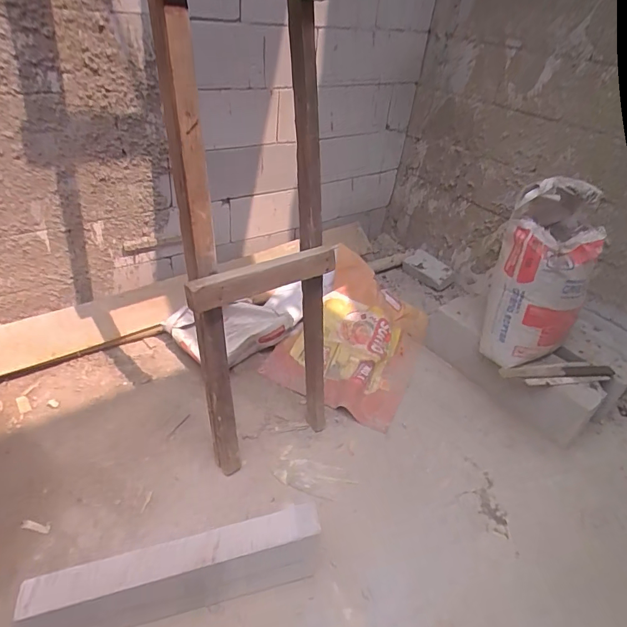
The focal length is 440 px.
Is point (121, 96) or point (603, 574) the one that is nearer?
point (603, 574)

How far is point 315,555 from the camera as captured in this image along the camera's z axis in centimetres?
106.5

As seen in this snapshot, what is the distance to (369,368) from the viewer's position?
5.107ft

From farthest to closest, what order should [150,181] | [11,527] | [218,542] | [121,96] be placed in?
1. [150,181]
2. [121,96]
3. [11,527]
4. [218,542]

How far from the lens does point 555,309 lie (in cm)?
133.2

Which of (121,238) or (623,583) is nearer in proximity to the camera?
(623,583)

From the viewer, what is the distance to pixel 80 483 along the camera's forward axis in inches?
46.39

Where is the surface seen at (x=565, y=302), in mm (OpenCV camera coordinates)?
(762, -34, 1326)

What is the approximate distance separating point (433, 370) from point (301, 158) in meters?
0.932

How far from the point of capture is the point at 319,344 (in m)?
1.250

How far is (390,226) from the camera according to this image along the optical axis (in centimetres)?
232.5

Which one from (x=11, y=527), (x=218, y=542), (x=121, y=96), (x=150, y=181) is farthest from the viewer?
(x=150, y=181)

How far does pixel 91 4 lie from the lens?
47.15 inches

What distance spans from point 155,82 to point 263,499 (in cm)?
130.3

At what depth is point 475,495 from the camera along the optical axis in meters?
1.212

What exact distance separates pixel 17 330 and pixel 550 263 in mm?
1686

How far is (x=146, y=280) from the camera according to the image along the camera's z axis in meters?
1.687

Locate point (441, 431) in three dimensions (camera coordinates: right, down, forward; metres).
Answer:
(0.407, 0.374, 1.391)

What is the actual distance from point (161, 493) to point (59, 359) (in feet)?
2.019

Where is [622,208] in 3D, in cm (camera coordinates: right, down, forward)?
(108.4, -36.9, 154.0)

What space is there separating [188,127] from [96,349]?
3.180 ft

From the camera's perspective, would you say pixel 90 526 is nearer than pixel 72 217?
Yes

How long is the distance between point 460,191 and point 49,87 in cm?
166.4
